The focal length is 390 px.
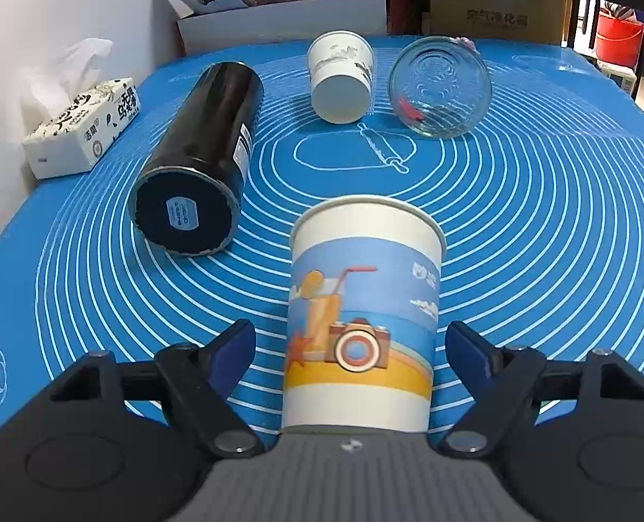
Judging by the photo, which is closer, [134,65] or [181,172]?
[181,172]

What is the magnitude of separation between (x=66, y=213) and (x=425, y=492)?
1.189ft

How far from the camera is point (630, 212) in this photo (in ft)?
0.72

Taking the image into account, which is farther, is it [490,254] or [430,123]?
[430,123]

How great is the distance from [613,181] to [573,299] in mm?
140

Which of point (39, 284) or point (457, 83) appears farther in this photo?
point (457, 83)

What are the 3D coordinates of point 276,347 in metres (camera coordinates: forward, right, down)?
(0.194, -0.023, 0.044)

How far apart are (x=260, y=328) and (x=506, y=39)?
2.091 feet

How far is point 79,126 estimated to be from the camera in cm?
31.6

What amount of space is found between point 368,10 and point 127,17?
0.38 meters

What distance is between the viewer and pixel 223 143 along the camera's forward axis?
0.758ft

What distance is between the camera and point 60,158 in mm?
332

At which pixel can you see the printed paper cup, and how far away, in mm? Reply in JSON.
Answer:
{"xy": [365, 311], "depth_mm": 127}

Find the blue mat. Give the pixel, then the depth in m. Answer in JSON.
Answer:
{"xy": [562, 227], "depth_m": 0.220}

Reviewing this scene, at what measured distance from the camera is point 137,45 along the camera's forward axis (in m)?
0.51

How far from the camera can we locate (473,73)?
0.27 m

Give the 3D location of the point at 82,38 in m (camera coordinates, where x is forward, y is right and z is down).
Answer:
(0.390, -0.330, -0.287)

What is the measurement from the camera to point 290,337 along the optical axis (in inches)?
5.44

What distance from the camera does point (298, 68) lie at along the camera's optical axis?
18.06 inches
